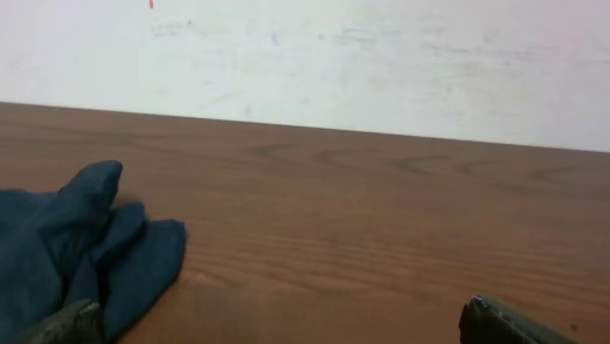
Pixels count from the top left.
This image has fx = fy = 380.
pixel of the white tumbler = no white tumbler visible
the white wall located at [317, 42] depth value (cm) = 54.8
